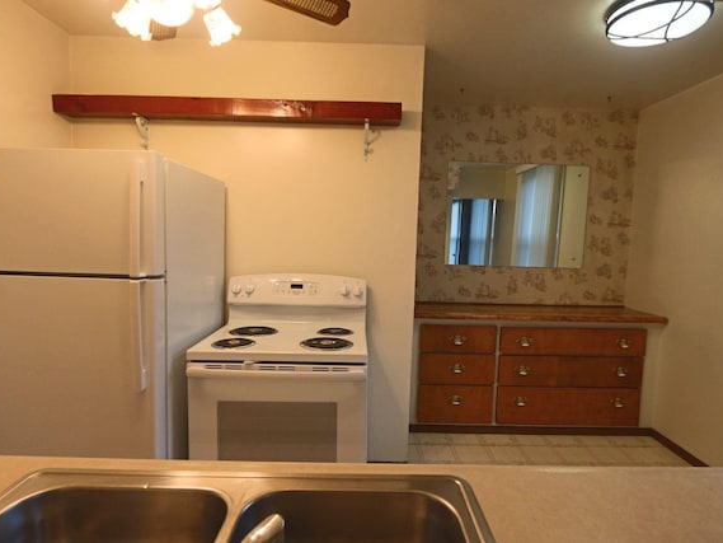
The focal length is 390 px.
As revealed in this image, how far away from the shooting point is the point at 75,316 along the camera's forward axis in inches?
62.5

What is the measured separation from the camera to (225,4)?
6.09 feet

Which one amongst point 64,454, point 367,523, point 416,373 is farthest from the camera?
point 416,373

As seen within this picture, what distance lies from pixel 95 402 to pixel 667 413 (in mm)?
3361

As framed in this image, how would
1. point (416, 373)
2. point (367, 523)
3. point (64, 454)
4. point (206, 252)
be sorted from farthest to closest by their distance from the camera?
point (416, 373)
point (206, 252)
point (64, 454)
point (367, 523)

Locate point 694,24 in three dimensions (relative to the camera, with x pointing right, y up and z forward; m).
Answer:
(1.48, 1.10, 1.69)

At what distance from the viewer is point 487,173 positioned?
3.10 meters

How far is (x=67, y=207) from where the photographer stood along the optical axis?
5.15ft

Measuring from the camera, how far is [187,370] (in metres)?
1.65

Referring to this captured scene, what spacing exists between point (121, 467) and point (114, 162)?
1208mm

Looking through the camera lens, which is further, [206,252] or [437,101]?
[437,101]

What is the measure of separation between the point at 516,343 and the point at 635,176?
173cm

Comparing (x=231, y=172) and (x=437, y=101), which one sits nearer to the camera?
(x=231, y=172)

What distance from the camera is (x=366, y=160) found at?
7.45 ft

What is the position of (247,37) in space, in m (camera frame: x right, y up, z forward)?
(-0.63, 1.30, 2.19)

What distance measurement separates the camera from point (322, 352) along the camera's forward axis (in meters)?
1.69

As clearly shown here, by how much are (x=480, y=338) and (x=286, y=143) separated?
70.3 inches

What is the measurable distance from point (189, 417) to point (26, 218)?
1.02m

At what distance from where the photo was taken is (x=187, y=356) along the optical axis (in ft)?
5.50

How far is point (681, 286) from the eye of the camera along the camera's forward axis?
253 cm

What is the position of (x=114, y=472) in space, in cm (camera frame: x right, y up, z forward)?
(-47, -38, 76)

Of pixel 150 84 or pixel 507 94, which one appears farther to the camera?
pixel 507 94

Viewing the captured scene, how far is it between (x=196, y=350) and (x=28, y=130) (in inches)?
58.2
